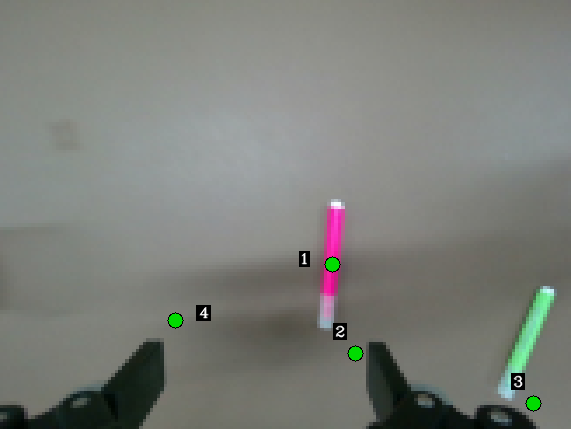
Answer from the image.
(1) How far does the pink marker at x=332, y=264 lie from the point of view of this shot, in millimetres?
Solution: Depth: 355 mm.
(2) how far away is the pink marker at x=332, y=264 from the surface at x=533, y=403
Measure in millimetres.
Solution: They're about 292 mm apart.
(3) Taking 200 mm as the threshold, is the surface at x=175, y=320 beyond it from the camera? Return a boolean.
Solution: true
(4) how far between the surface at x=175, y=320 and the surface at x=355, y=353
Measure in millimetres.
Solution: My estimate is 194 mm.
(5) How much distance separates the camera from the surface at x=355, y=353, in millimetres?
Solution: That's 373 mm.
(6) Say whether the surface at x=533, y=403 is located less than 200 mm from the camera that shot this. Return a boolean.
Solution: false
